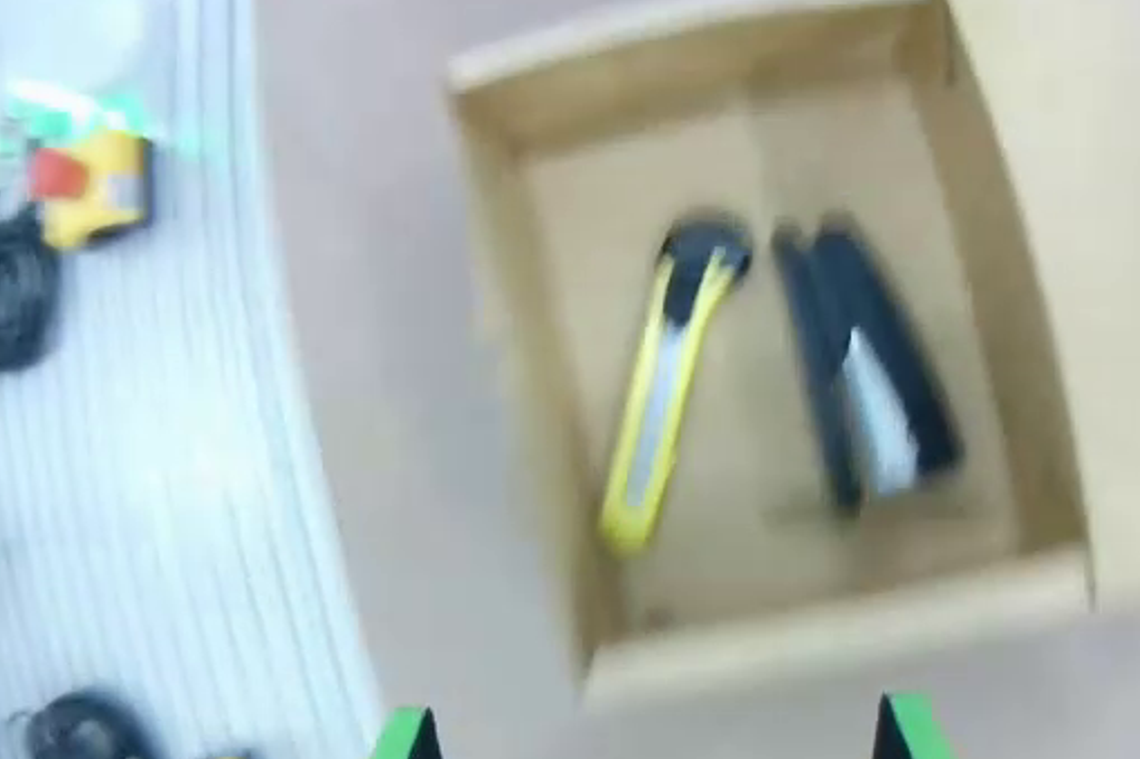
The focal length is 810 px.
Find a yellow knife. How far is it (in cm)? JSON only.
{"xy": [664, 392], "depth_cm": 34.1}
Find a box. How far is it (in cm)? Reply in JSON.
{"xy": [825, 632], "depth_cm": 25.7}
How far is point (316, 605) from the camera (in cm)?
52.7
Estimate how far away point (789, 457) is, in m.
0.340
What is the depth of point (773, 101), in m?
0.325
